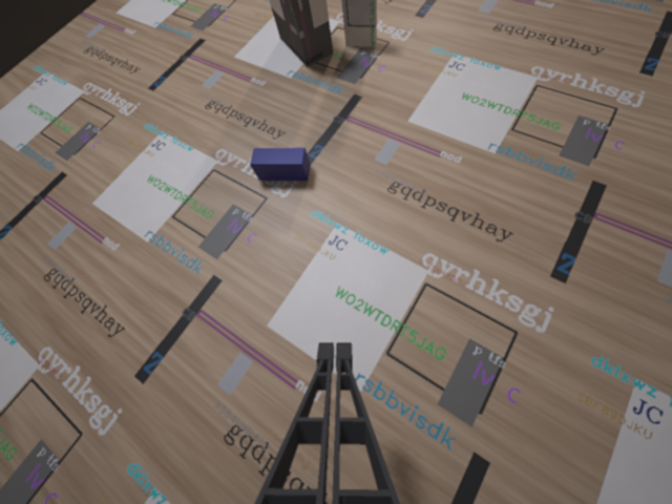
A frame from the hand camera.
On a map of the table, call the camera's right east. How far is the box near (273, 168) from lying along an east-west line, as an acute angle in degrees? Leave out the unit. 5
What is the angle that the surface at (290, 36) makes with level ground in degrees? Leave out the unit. 90
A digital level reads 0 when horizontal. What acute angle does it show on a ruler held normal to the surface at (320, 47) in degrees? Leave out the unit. 0
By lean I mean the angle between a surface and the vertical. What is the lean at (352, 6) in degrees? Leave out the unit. 0
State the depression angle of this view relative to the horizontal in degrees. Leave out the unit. 67
